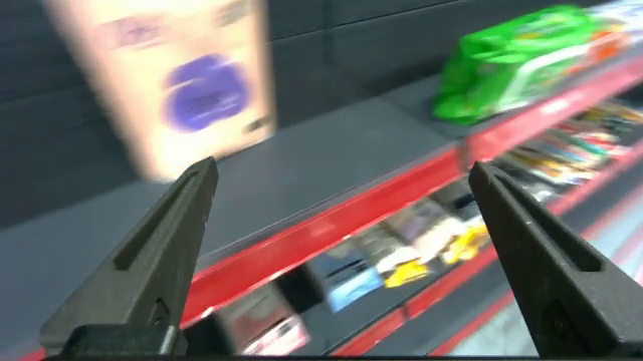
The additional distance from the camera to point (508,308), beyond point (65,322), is 113 centimeters.
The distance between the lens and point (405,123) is 44 centimeters.
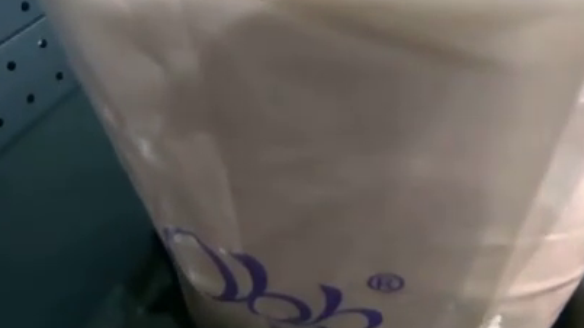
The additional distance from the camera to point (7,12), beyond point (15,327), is 7 centimeters.
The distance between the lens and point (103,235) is 26 centimeters.
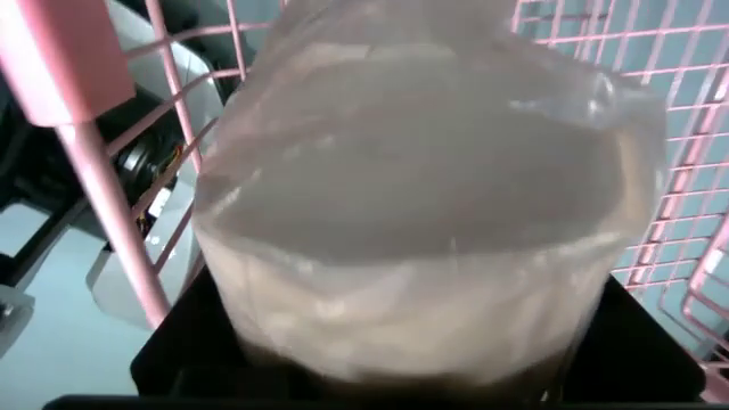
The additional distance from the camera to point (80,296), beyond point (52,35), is 73 centimeters.
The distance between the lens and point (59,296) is 83 centimeters.
